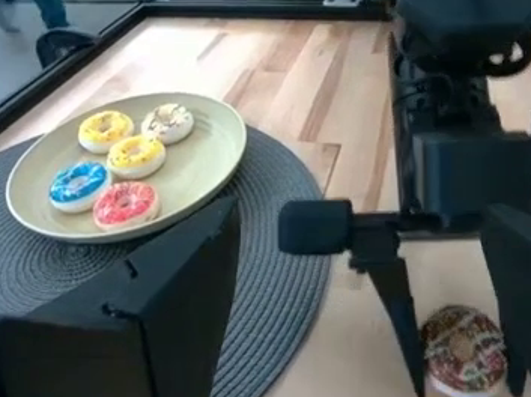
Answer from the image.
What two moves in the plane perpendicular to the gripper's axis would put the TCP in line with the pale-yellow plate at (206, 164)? left: 11.4 cm, down: 11.3 cm
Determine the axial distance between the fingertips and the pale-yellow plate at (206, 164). 30.1 cm
